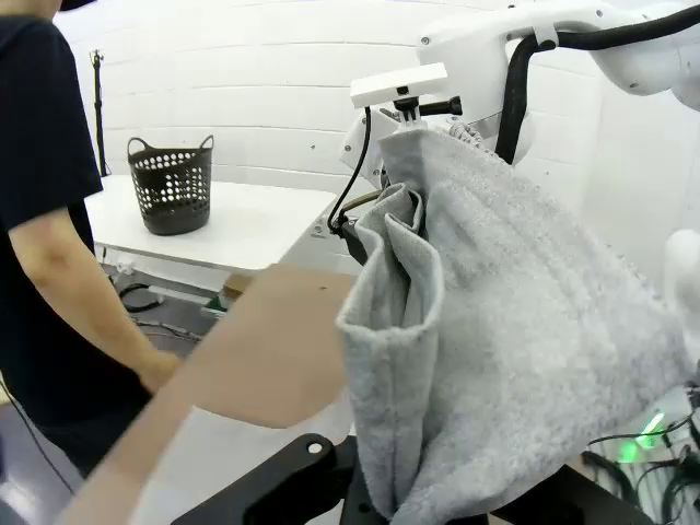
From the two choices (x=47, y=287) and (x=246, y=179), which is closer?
(x=47, y=287)

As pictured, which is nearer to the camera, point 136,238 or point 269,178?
point 136,238

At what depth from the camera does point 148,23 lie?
5.109ft

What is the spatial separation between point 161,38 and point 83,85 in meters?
0.643

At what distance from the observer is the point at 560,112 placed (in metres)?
1.458

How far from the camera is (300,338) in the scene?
62.9 cm

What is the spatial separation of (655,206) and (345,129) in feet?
4.916

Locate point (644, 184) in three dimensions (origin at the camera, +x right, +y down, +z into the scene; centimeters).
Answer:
(135.0, -38.2, 141.7)

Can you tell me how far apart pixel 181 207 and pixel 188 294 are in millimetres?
1229

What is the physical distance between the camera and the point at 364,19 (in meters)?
1.443

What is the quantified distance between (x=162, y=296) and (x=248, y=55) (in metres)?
1.416

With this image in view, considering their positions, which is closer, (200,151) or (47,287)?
(47,287)

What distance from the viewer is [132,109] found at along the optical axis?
5.852 ft

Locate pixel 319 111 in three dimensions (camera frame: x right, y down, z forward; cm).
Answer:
(-12.6, -68.6, 163.4)

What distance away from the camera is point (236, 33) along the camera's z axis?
60.31 inches

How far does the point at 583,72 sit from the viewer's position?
135.5 centimetres

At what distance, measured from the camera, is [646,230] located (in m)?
1.495

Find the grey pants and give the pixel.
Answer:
[492,329]
